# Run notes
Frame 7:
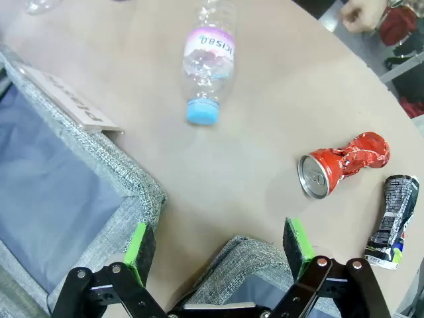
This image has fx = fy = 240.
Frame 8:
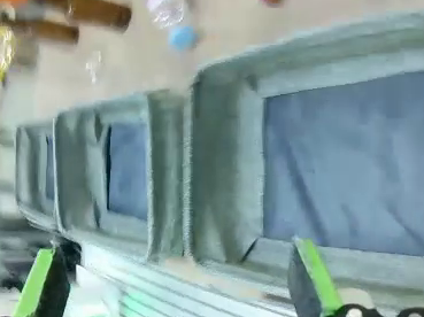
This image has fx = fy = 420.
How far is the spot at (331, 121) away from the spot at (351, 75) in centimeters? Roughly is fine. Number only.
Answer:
5
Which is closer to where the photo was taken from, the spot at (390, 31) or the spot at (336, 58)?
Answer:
spot at (390, 31)
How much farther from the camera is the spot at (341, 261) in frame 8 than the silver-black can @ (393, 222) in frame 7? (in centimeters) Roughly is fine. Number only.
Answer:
14
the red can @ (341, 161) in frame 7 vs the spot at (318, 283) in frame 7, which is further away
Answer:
red can @ (341, 161) in frame 7
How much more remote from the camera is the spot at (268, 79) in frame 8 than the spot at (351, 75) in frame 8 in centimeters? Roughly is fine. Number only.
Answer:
8
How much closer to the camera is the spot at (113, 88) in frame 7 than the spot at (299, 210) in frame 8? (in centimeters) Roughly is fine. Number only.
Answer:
18
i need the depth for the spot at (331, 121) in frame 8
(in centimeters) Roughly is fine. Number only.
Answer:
40
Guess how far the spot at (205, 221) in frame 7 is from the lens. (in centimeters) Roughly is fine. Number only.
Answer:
25
